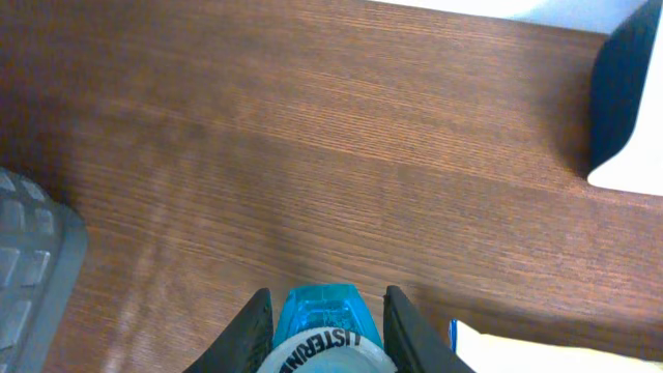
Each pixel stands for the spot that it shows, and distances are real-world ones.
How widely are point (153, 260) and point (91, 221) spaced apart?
6.5cm

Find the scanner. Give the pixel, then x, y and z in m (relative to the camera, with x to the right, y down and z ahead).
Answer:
(625, 93), at (0.188, -0.060, 0.214)

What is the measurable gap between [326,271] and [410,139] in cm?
12.4

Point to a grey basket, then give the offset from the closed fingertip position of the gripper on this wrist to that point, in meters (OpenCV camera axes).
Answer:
(26,265), offset (-0.183, 0.014, 0.105)

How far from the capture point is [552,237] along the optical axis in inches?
9.67

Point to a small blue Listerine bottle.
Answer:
(323,324)

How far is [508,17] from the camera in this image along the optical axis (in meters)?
0.294

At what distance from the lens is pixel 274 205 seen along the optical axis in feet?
0.867

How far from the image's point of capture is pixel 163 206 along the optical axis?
26.9cm

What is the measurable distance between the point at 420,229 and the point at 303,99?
0.470 feet

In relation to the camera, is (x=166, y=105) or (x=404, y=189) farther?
(x=166, y=105)

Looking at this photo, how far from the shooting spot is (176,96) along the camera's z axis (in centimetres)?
29.4

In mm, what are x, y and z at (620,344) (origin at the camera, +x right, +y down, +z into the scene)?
(195, 107, 225)

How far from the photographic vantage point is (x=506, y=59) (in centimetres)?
28.4

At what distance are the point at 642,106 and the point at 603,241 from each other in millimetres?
100

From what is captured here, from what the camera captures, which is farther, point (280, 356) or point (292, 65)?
point (292, 65)

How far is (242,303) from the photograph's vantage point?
0.247 metres

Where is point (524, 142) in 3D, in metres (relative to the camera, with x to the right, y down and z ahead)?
(0.153, -0.035, 0.265)

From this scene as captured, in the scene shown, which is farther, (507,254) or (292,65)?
(292,65)

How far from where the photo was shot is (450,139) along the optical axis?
26.9 cm
